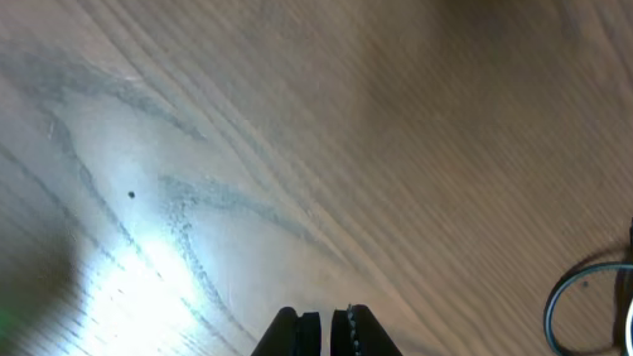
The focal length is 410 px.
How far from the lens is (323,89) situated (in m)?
0.225

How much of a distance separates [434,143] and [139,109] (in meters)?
0.164

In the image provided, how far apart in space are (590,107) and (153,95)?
9.85 inches

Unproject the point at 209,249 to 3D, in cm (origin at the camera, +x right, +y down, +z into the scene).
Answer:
(-6.1, 4.1, 23.7)

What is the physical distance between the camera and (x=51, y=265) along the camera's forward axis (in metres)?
0.231

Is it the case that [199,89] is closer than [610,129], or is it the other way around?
[199,89]

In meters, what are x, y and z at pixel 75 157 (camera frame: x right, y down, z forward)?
(-0.130, -0.011, 0.221)

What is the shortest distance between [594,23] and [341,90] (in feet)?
0.494

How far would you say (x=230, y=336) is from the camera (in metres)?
0.248

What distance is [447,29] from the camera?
0.225 meters

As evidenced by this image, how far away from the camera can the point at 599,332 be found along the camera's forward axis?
0.886 ft

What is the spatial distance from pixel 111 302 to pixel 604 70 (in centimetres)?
31.8

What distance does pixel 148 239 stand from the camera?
0.233m

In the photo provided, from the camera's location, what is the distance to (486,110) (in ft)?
0.771

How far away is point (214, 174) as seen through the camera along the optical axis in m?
0.229

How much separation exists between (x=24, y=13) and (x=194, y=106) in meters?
0.093

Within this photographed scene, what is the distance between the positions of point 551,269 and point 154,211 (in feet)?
0.810

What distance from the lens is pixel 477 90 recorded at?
0.762 feet

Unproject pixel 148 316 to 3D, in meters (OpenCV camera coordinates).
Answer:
(-0.100, 0.082, 0.241)

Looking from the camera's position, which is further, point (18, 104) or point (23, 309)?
point (23, 309)

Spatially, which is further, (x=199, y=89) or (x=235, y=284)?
(x=235, y=284)
